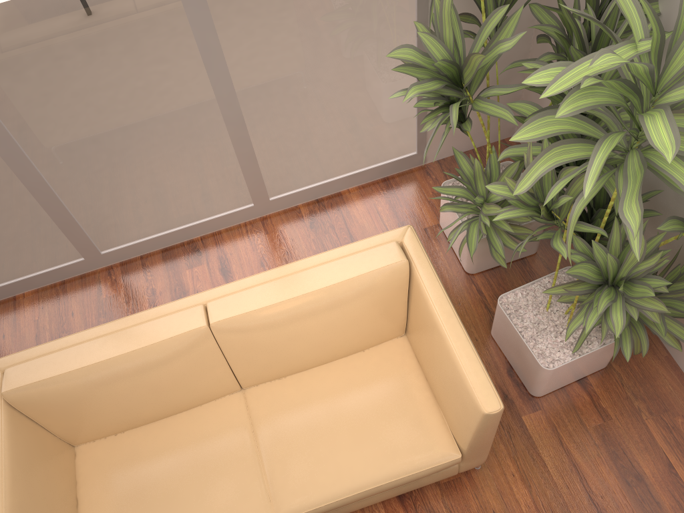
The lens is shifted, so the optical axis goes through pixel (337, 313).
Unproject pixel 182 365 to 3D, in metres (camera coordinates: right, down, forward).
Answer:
(-0.60, 0.20, 2.29)

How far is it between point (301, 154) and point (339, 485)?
1.85 metres

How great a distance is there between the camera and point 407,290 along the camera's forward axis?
2380 mm

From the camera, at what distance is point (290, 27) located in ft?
8.65

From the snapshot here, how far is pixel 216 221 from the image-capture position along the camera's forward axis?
3.47 m

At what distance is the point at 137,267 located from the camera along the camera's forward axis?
3.48 m

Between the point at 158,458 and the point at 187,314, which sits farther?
the point at 158,458

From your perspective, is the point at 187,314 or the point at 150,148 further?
the point at 150,148

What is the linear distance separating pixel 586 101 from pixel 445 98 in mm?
1242

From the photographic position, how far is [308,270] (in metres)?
2.31

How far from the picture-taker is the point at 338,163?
11.2 feet

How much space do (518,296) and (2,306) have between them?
289 cm

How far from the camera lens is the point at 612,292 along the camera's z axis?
1.91 m

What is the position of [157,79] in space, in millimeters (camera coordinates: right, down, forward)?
(-806, -1050, 2646)

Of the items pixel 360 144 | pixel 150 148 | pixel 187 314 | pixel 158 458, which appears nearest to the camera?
pixel 187 314

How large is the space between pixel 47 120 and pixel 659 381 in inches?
120

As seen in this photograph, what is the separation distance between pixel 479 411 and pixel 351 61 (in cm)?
184

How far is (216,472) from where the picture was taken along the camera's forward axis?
92.5 inches

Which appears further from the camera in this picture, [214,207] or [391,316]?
[214,207]

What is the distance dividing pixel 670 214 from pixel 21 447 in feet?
9.04

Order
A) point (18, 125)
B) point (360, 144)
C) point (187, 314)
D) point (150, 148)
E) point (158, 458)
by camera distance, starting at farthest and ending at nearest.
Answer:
point (360, 144)
point (150, 148)
point (18, 125)
point (158, 458)
point (187, 314)

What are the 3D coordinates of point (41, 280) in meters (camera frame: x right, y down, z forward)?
(-1.72, -0.19, 3.42)

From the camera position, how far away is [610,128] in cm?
155
